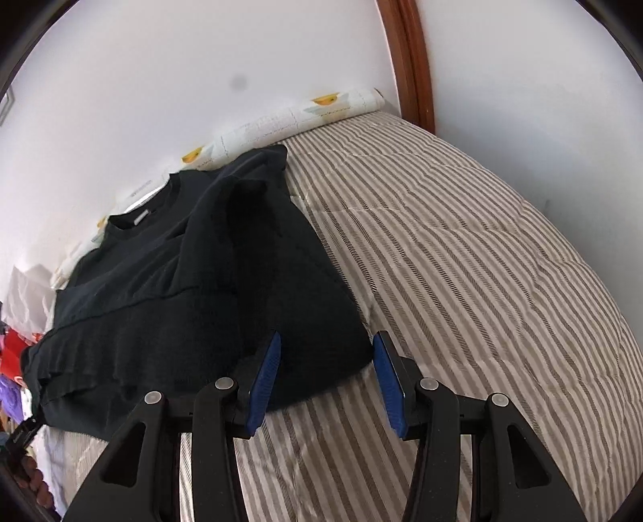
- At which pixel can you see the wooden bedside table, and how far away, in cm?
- I can't spot any wooden bedside table.
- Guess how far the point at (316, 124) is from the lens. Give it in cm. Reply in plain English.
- It's roughly 35.7cm from the lens.
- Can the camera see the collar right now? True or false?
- True
